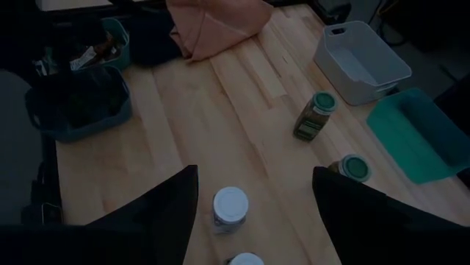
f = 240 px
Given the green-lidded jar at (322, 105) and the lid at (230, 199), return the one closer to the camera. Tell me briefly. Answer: Looks like the lid.
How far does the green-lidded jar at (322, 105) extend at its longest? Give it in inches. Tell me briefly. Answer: close to 4.3 inches
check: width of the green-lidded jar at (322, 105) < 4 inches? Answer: yes
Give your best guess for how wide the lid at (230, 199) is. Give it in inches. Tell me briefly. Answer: I'd say 1.7 inches.
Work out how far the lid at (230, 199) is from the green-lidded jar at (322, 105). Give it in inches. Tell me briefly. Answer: Roughly 8.9 inches.
